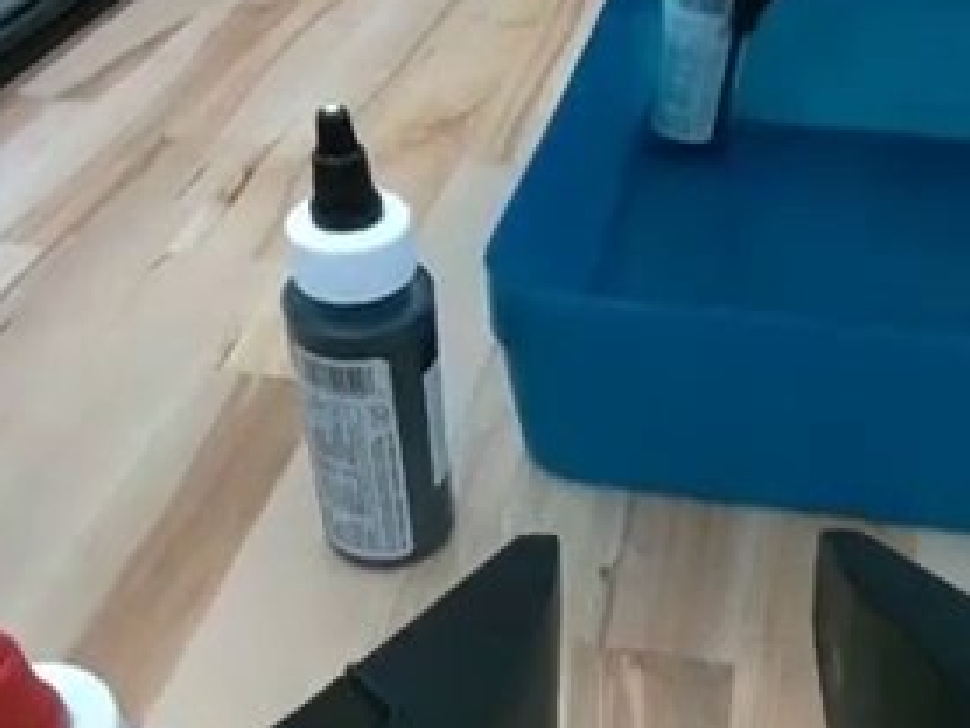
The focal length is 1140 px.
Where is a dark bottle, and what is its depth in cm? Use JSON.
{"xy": [362, 292], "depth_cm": 24.8}
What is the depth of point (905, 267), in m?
0.41
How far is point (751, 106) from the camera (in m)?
0.50
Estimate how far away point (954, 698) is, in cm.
7.2
